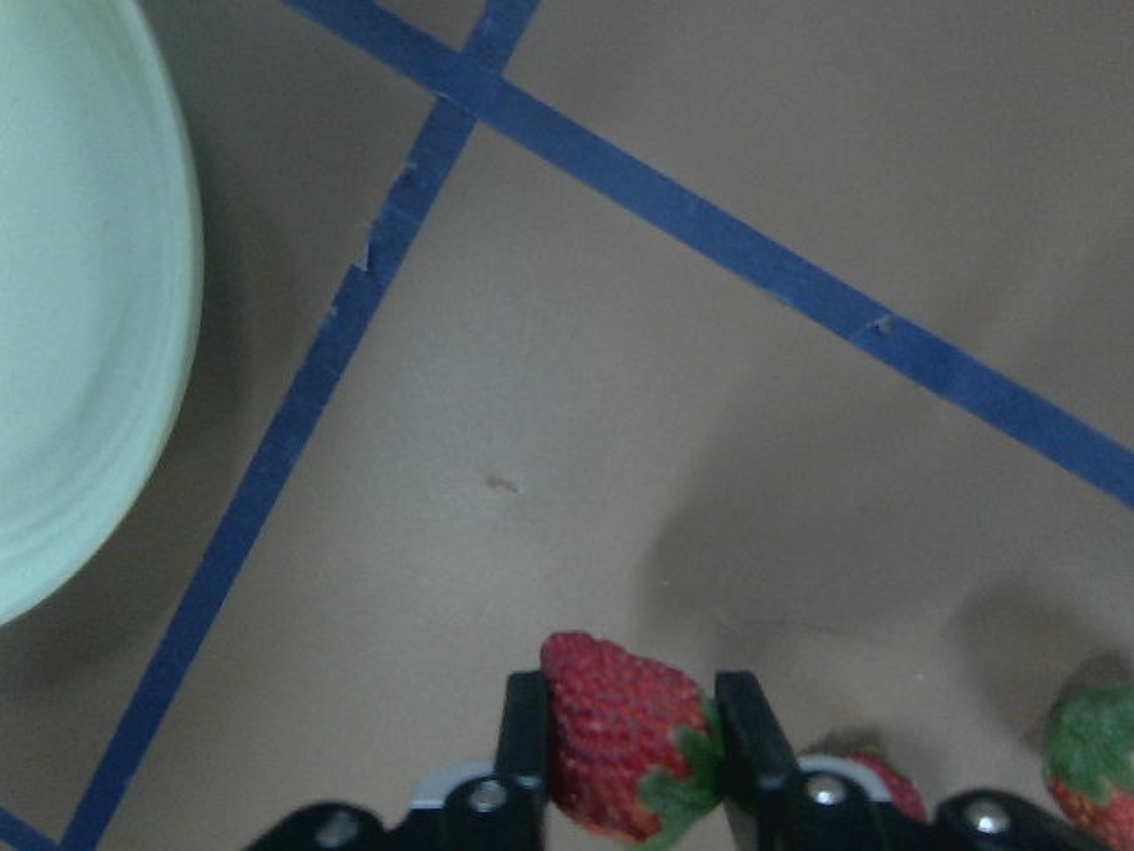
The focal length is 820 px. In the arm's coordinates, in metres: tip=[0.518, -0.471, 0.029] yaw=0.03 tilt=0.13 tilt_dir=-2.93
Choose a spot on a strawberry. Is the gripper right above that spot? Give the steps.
Strawberry: at (635, 761)
Spot straight below the gripper: (632, 724)
Error right in the picture ≈ 0.002 m
Error up in the picture ≈ 0.007 m (as if seen from straight overhead; perspective puts the point's pixel below the landing spot)
Picture right, in the arm's axes = (cos(yaw), sin(yaw)) = (cos(0.03), sin(0.03)) = (1.000, 0.030)
Picture up, in the arm's axes = (-sin(yaw), cos(yaw)) = (-0.030, 1.000)
Move = error right × picture right + error up × picture up = 0.002 × (1.000, 0.030) + 0.007 × (-0.030, 1.000) = (0.002, 0.007) m
Target = tip + move = (0.518, -0.471) + (0.002, 0.007) = (0.520, -0.464) m
Distance to move = √(0.002² + 0.007²) = 0.007 m
Lined up (within 0.02 m)? 0.007 < 0.02, so yes
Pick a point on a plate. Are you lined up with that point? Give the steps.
Plate: at (100, 217)
Spot straight below the gripper: (632, 724)
Error right in the picture ≈ -0.116 m
Error up in the picture ≈ 0.104 m
Picture right, in the arm's axes = (cos(yaw), sin(yaw)) = (cos(0.03), sin(0.03)) = (1.000, 0.030)
Picture up, in the arm's axes = (-sin(yaw), cos(yaw)) = (-0.030, 1.000)
Move = error right × picture right + error up × picture up = -0.116 × (1.000, 0.030) + 0.104 × (-0.030, 1.000) = (-0.119, 0.101) m
Target = tip + move = (0.518, -0.471) + (-0.119, 0.101) = (0.399, -0.370) m
Distance to move = √((-0.119)² + 0.101²) = 0.156 m
Lined up (within 0.02 m)? 0.156 ≥ 0.02, so no
